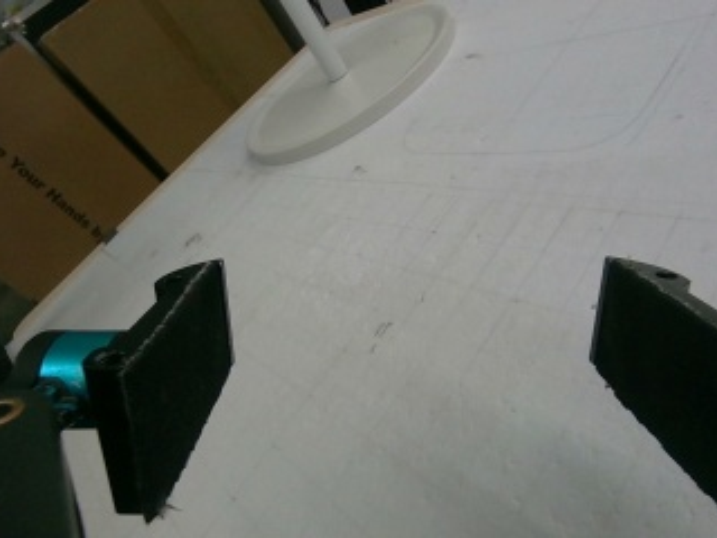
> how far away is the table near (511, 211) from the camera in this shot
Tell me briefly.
The table near (511, 211) sits 212 mm from the camera.
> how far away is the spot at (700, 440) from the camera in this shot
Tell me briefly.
The spot at (700, 440) sits 72 mm from the camera.
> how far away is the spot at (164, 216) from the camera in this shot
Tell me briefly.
The spot at (164, 216) sits 470 mm from the camera.
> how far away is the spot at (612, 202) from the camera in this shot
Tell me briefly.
The spot at (612, 202) sits 185 mm from the camera.
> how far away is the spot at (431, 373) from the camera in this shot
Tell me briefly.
The spot at (431, 373) sits 178 mm from the camera.
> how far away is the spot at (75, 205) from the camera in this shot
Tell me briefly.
The spot at (75, 205) sits 1665 mm from the camera.
